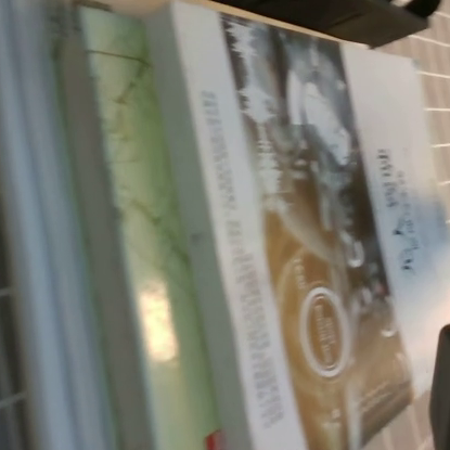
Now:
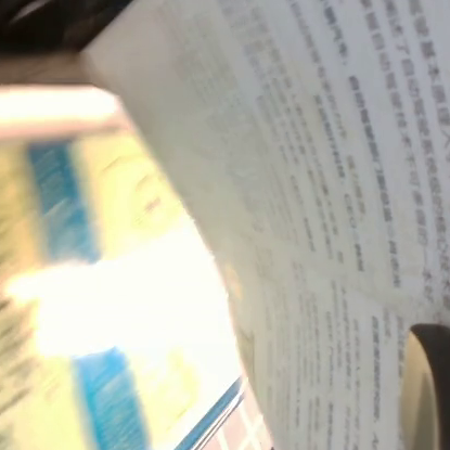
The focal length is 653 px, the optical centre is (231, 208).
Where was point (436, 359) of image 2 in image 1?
on the gripper
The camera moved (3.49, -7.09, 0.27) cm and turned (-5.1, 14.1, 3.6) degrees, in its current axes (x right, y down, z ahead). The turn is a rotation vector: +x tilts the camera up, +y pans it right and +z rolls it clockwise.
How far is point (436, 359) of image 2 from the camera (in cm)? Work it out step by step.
In image 1: it moves with the camera, so can't triangulate
Estimated depth ~ 9.6 cm
